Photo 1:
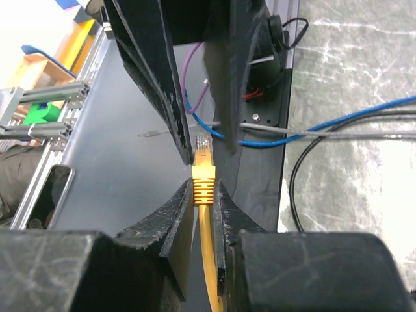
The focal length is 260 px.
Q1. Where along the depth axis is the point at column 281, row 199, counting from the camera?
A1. 35.5 cm

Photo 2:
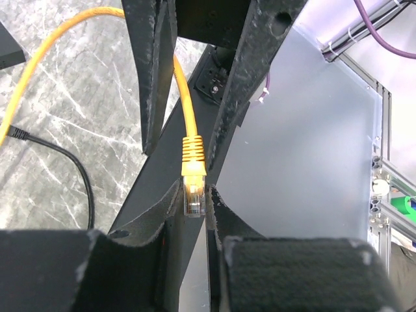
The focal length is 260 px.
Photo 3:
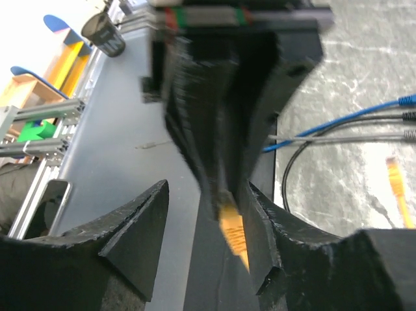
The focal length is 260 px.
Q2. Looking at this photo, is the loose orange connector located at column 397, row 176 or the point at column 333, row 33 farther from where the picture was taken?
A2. the point at column 333, row 33

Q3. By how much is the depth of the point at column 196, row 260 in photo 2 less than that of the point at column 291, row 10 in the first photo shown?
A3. 11.4 cm

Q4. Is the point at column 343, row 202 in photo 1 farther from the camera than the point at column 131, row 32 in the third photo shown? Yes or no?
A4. no

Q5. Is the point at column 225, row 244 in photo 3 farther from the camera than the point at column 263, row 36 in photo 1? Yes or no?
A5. yes

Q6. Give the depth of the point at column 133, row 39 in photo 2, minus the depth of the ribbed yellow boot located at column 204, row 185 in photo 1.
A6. -3.0 cm

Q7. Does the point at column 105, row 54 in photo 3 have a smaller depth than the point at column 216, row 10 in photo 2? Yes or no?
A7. no

